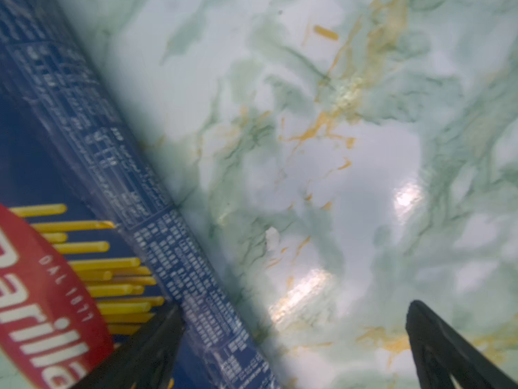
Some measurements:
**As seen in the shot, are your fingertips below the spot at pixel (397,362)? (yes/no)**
no

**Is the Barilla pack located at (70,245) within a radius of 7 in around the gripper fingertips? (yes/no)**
yes

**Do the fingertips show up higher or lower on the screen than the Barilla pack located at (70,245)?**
lower

